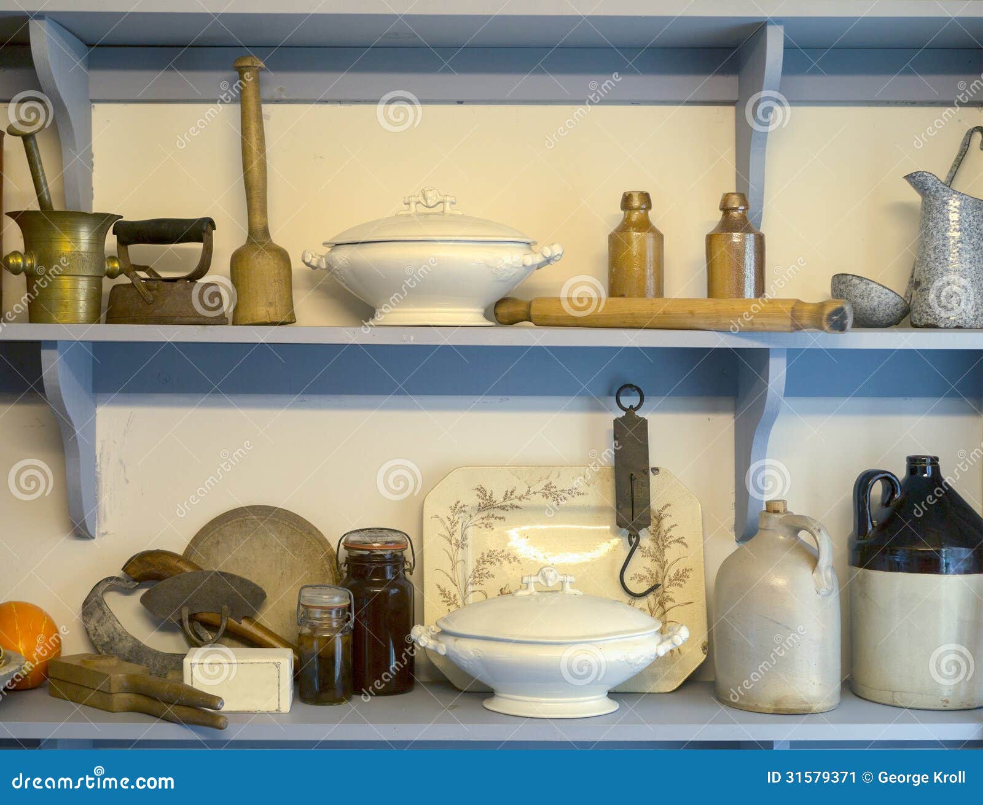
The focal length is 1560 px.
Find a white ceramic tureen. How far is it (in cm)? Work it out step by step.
Position in the image: (550, 648)
Endpoints: (414, 640), (681, 644)
Size in the image = sqrt((681 - 414)**2 + (644 - 640)**2) = 267 px
Physical size ~ 30.7 cm
Depth = focal length * physical size / size in the image = 1560 * 30.7 / 267 = 179.4 cm
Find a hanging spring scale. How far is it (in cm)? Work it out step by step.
Position in the image: (632, 478)
Endpoints: (630, 384), (634, 598)
Size in the image = sqrt((634 - 630)**2 + (598 - 384)**2) = 214 px
Physical size ~ 26.8 cm
Depth = focal length * physical size / size in the image = 1560 * 26.8 / 214 = 195.4 cm
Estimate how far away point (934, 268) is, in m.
1.888
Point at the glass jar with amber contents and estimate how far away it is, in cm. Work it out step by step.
Position in the image: (381, 610)
Endpoints: (375, 528), (384, 695)
Size in the image = sqrt((384 - 375)**2 + (695 - 528)**2) = 167 px
Physical size ~ 20.2 cm
Depth = focal length * physical size / size in the image = 1560 * 20.2 / 167 = 188.7 cm
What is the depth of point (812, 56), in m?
1.980
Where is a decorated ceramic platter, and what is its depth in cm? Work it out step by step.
Position in the image: (568, 541)
Endpoints: (425, 520), (704, 581)
Size in the image = sqrt((704 - 425)**2 + (581 - 520)**2) = 286 px
Physical size ~ 35.8 cm
Depth = focal length * physical size / size in the image = 1560 * 35.8 / 286 = 195.3 cm
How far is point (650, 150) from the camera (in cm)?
199.6
